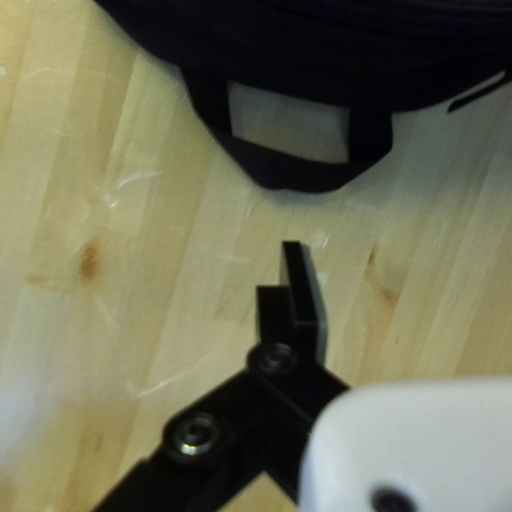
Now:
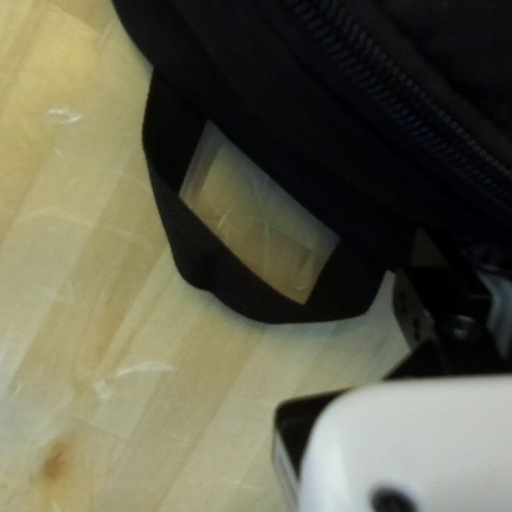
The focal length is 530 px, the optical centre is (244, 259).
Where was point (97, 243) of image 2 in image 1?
[80, 86]
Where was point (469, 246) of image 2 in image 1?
moved
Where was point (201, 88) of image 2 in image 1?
out of view
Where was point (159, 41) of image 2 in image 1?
out of view
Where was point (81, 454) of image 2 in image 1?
[107, 254]
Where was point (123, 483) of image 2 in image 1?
[143, 272]
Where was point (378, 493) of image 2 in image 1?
on the gripper
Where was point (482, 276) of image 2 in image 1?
moved
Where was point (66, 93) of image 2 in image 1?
out of view
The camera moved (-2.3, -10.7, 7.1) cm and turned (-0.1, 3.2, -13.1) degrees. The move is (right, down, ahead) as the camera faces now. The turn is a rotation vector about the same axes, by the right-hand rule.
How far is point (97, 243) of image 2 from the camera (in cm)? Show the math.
In image 1: (80, 86)
Lens distortion: small
Corrected for the turn = (80, 86) rotated by (0.1, -3.2, 13.1) degrees = (92, 45)
Shift in y = 45 - 243 = -198 px
Pixels from centre = 45 - 259 = -214 px
Depth = (focal length × move down - pixels from centre × move ahead) / shift = (530 × (-10.7) - (-214) × 7.1) / (-198) = (-5671 - (-1519.4)) / (-198) = -4151.6 / (-198) = 21.0 cm
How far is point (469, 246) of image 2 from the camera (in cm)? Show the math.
In image 1: it moved, so can't triangulate
Depth by eye ≈ 13.9 cm
